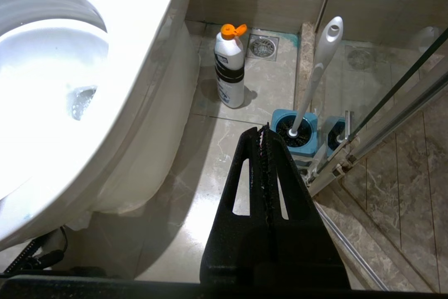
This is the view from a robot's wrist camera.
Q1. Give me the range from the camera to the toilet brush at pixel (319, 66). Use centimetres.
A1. 37.2 centimetres

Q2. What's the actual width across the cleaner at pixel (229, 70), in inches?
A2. 2.7 inches

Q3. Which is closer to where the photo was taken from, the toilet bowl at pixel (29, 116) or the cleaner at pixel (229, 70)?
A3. The toilet bowl

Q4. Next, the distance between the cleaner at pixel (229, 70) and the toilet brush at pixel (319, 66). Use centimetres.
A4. 28.7 centimetres

